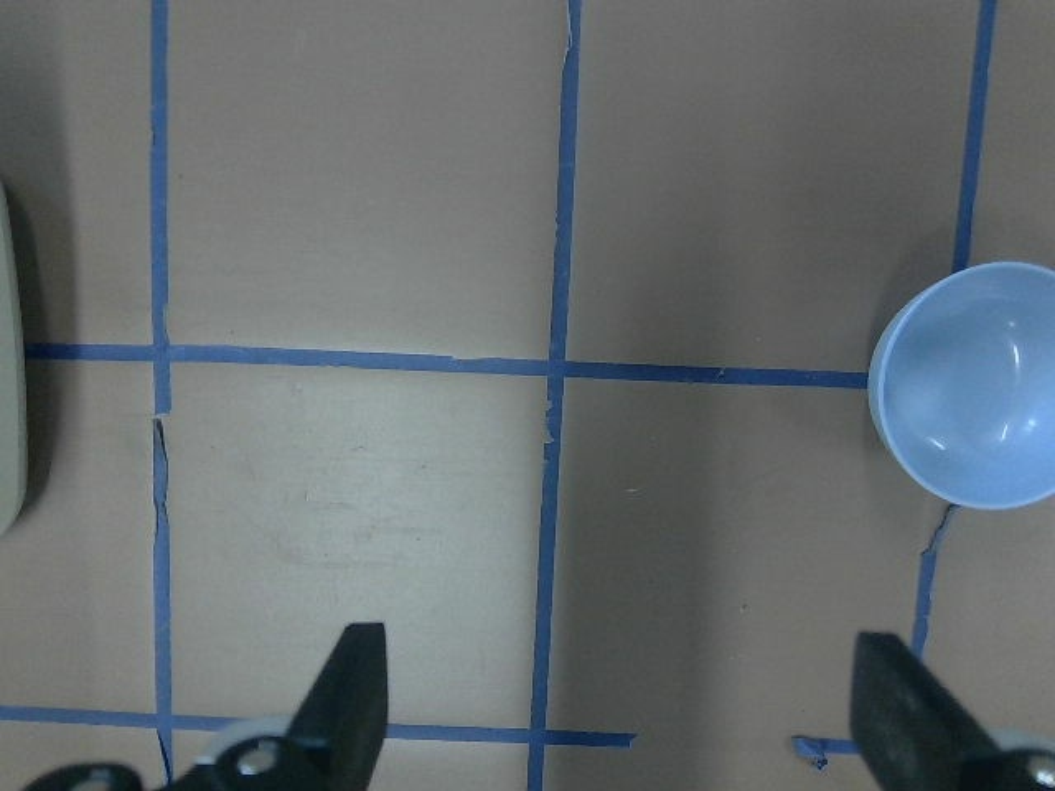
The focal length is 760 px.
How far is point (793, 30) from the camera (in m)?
0.44
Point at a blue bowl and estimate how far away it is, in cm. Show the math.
Pixel: (961, 374)
Opposite edges: (961, 272), (961, 503)
Apparent size = 503 - 272 = 231 px
True size ≈ 12.9 cm
Distance from the camera = focal length × true size / apparent size = 760 × 12.9 / 231 = 42.4 cm
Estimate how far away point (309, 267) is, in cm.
46.1
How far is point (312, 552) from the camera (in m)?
0.48
